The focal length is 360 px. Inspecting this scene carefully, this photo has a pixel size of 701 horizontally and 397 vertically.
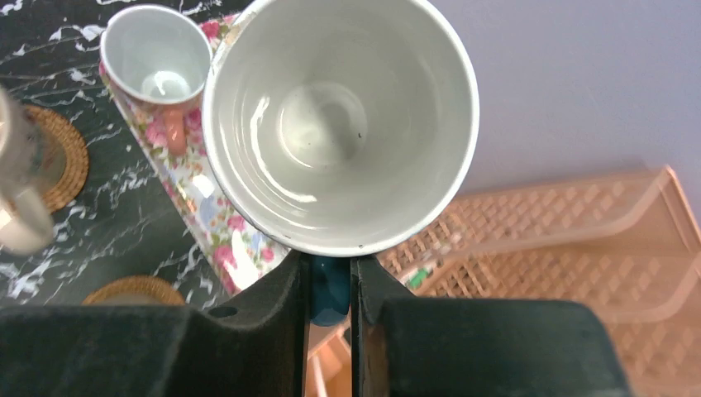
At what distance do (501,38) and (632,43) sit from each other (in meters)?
0.11

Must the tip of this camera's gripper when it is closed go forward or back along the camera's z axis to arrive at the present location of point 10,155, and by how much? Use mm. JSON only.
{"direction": "forward", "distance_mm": 75}

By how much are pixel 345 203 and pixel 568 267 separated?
1.108 ft

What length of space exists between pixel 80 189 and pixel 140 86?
116mm

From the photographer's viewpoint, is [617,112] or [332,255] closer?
[332,255]

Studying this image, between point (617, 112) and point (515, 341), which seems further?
point (617, 112)

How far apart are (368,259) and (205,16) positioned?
40.9 cm

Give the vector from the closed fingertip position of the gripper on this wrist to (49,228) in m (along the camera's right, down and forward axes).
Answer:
(-0.211, 0.002, 0.107)

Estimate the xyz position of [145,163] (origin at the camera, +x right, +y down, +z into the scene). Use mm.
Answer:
(-214, -40, 370)

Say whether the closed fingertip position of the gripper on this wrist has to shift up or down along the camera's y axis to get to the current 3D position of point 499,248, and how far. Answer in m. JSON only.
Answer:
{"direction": "down", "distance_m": 0.024}

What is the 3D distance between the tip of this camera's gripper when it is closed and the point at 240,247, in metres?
0.28

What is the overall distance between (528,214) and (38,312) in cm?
37.4

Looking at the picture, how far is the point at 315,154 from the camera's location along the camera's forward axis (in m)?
0.15

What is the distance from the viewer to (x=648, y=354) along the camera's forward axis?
33.7 cm

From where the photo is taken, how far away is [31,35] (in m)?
0.34

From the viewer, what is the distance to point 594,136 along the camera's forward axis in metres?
0.32

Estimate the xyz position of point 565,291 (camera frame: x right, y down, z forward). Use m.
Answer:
(0.208, 0.087, 0.345)

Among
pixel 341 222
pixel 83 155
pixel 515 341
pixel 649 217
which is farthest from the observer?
pixel 83 155

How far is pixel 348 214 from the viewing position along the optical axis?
0.430 ft

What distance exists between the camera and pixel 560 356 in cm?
3.1

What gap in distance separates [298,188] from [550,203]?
29.4 cm

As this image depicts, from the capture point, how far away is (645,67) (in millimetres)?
267

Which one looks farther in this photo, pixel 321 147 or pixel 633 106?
pixel 633 106

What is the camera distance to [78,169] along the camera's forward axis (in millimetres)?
342

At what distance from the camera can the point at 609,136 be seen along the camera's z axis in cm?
31.3

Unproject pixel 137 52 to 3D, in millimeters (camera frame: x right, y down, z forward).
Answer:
(-189, -132, 314)

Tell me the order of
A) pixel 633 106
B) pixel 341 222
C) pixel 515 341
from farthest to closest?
pixel 633 106
pixel 341 222
pixel 515 341
